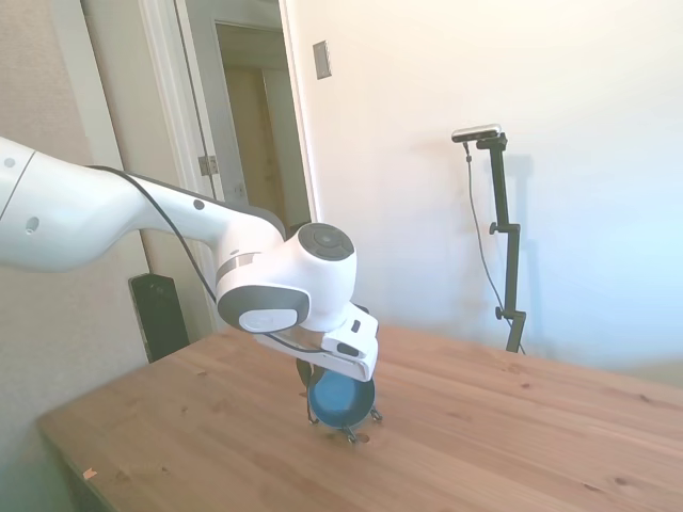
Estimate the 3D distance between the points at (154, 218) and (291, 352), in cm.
29.2
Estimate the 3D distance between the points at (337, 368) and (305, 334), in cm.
10.9
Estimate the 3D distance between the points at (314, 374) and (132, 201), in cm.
39.9
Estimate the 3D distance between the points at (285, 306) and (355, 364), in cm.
18.7
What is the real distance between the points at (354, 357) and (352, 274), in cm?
14.5
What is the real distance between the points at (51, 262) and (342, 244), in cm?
29.1
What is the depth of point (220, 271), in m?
0.52
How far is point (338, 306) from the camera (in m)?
0.54
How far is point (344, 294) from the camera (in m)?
0.53
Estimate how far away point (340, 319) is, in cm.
57.0
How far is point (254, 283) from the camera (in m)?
0.49
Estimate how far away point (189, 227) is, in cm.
54.0
